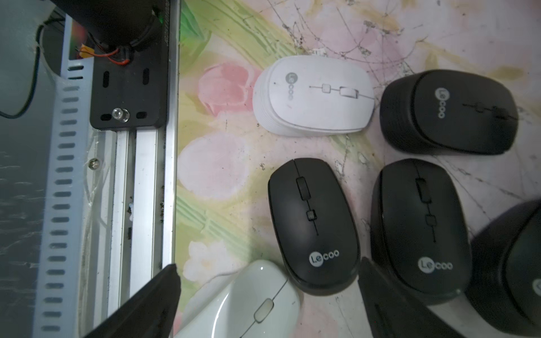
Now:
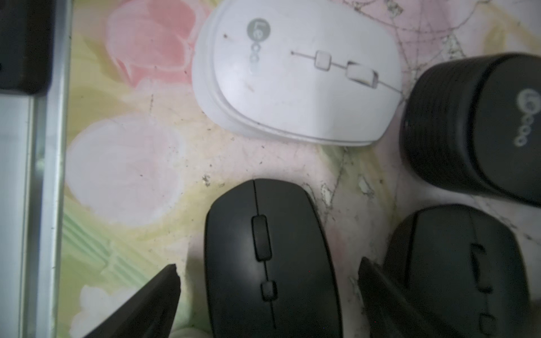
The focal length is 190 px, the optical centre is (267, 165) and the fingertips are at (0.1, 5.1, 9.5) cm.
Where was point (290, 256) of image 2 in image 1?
[321, 196]
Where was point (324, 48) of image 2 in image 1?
[326, 82]
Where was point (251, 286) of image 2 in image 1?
[300, 214]
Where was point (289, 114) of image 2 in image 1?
[311, 117]
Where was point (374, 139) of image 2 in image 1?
[363, 127]
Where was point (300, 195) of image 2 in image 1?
[323, 164]
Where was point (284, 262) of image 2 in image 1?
[318, 199]
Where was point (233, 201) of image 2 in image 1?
[283, 171]
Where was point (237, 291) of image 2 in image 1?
[292, 219]
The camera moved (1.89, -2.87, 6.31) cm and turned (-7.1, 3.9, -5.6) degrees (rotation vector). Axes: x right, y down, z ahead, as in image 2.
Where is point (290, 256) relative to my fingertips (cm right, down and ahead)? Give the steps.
In image 1: (321, 196)
Lens distortion: small
Without the rotation = (321, 196) rotated by (7.1, -3.9, 5.6) degrees = (305, 176)
Shift in y = 176 - 256 = -80 px
Pixels from centre = 176 - 165 = 11 px
Depth = (focal length * move down - pixels from centre * move ahead) / shift = (190 * (-2.87) - 11 * 6.31) / (-80) = (-545.3 - 69.41) / (-80) = -614.71 / (-80) = 7.7 cm
Right of the camera ~ 0.9 cm
Down from the camera ~ 3.4 cm
From the fingertips = (right, down, depth) - fingertips = (0.9, 3.4, 7.7) - (0.1, 5.1, 9.5) = (0.8, -1.7, -1.8) cm
If I closed now, would that point be between the fingertips? no
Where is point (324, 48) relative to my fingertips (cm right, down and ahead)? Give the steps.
In image 1: (326, 82)
Lens distortion: small, but non-square pixels can throw off triangulation
Estimated depth ~ 7.6 cm
Right of the camera ~ 2.3 cm
Down from the camera ~ -4.3 cm
From the fingertips = (right, down, depth) - fingertips = (2.3, -4.3, 7.6) - (0.1, 5.1, 9.5) = (2.2, -9.4, -1.9) cm
If I closed now, would that point be between the fingertips? no
